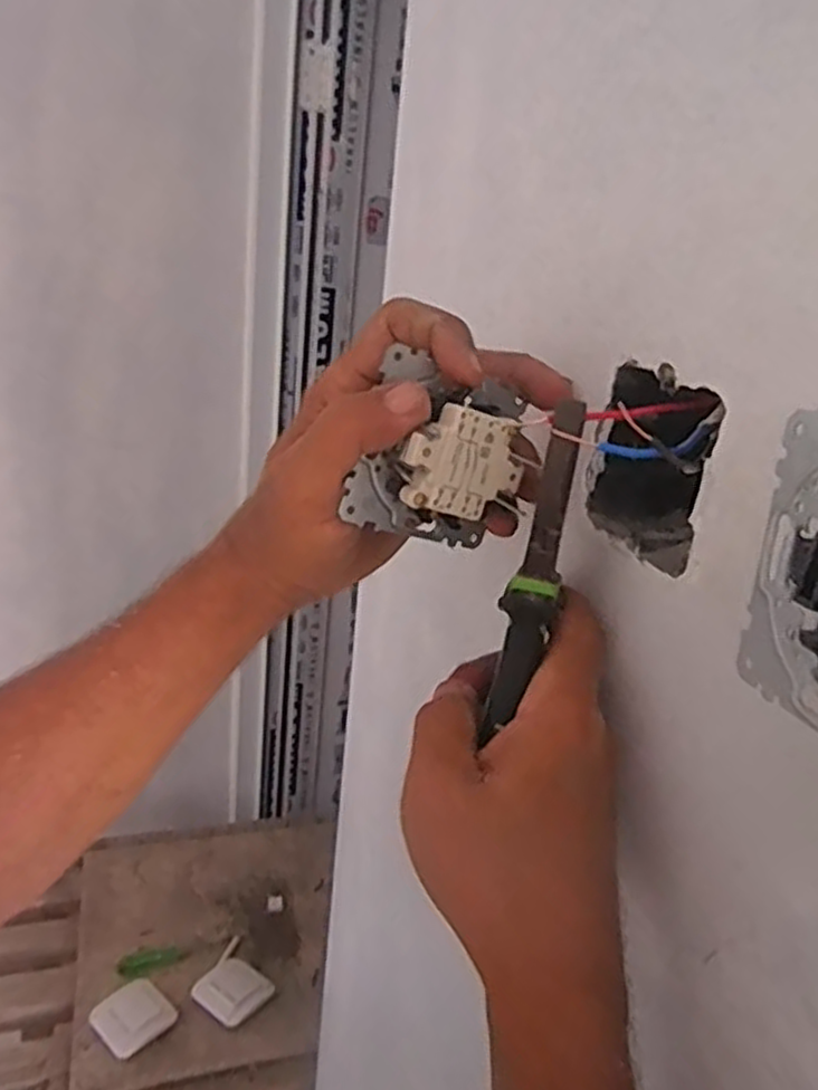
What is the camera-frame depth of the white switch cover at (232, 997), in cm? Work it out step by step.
Opposite edges: (209, 1014), (255, 969)
Actual span across the line of sight ≈ 8.3 cm
Apparent span = √((255 − 209)² + (1014 − 969)²) = 64 px
Focal length ≈ 810 px
Depth = focal length × actual span / apparent span = 810 × 8.3 / 64 = 105.0 cm
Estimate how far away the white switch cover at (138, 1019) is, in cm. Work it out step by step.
Opposite edges: (101, 1040), (163, 993)
Actual span across the line of sight ≈ 9.5 cm
Apparent span = √((163 − 101)² + (1040 − 993)²) = 78 px
Depth = focal length × actual span / apparent span = 810 × 9.5 / 78 = 98.7 cm
